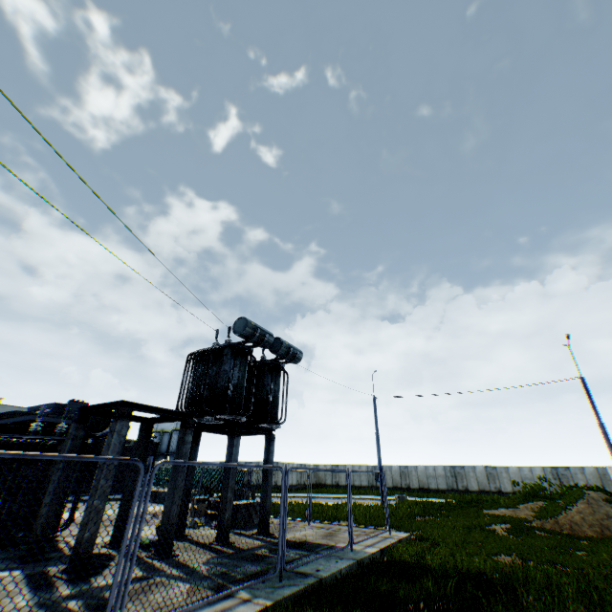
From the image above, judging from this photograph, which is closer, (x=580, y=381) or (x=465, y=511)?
(x=465, y=511)

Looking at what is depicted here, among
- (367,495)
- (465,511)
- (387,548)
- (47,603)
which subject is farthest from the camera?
(367,495)

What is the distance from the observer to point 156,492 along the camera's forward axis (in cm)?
2425

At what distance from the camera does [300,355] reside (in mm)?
14945

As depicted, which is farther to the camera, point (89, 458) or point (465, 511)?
point (465, 511)

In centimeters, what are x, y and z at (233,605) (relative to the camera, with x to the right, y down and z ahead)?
(-125, 518, 529)

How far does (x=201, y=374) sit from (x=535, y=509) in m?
17.1

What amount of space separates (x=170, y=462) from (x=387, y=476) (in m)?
47.4

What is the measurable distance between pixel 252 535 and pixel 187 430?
16.9ft

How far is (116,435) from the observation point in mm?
7816

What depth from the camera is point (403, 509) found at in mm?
15758

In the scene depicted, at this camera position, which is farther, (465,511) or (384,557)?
(465,511)

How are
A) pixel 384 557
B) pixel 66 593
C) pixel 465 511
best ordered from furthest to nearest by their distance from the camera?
pixel 465 511, pixel 384 557, pixel 66 593

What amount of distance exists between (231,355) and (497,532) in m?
11.9

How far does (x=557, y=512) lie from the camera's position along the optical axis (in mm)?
13664

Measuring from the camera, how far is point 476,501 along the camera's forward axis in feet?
54.3

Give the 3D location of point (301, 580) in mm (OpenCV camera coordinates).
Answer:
(-93, 5921, 6590)

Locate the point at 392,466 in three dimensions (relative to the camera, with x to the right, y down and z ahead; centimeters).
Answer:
(1266, 2342, 4475)

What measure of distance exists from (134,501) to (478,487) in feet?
153

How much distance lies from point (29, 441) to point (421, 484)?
45.2 metres

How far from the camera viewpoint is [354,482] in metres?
46.5

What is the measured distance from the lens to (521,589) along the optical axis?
6.48m

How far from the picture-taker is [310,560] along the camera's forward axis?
7.52 meters
